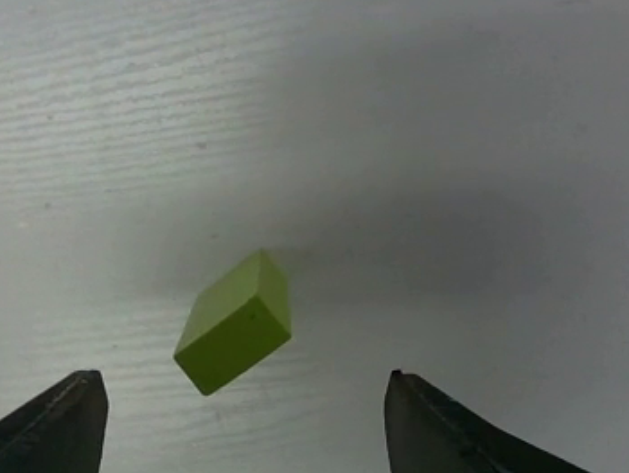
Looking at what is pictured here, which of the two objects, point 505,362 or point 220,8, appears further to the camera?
point 505,362

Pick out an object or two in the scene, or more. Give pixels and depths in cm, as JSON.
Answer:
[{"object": "small yellow-green block", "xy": [234, 322], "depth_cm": 15.8}]

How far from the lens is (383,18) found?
0.636ft

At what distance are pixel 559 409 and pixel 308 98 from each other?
0.388 ft

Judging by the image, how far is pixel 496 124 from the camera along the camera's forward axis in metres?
0.200

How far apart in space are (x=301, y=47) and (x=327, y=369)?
0.092 meters

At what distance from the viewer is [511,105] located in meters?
0.199

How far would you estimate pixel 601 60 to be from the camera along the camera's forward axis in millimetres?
198

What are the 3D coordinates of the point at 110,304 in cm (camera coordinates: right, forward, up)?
(-6.0, 20.4, -2.0)

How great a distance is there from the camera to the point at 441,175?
20.2cm

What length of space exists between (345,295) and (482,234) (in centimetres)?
4.2

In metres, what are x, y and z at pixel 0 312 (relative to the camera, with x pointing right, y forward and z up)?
(-0.094, 0.203, -0.022)

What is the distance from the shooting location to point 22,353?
206mm

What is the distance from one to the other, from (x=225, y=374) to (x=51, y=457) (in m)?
0.057

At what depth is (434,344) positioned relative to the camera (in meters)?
0.211

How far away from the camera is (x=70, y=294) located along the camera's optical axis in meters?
0.203

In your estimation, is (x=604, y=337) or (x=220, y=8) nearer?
(x=220, y=8)
